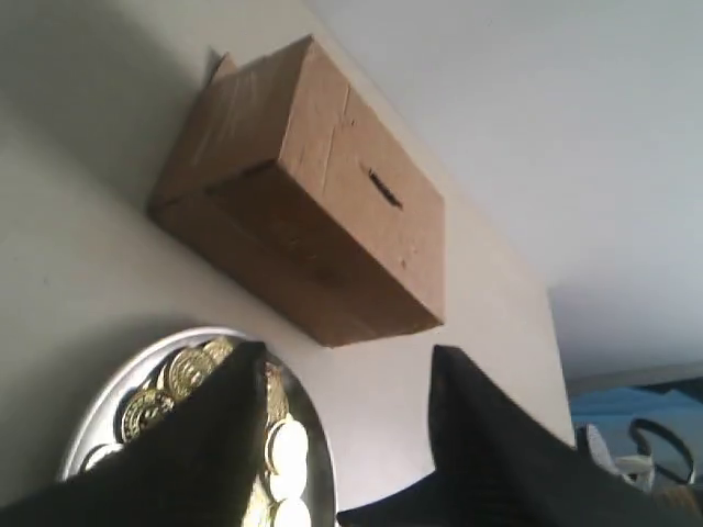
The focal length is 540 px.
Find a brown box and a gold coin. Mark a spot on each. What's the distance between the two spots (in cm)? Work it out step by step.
Brown box: pixel (287, 183), depth ≈ 29.7 cm
Gold coin: pixel (191, 367), depth ≈ 31.5 cm
Gap in the image plane ≈ 11.9 cm
Depth gap = 31.5 - 29.7 = 1.8 cm
Distance = √(gap in the image plane² + depth gap²) = √(11.9² + 1.8²) = 12.0 cm
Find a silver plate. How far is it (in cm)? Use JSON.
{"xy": [96, 428], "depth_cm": 26.3}
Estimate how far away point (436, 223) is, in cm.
44.2
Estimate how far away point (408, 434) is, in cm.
50.4
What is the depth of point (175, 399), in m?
0.301
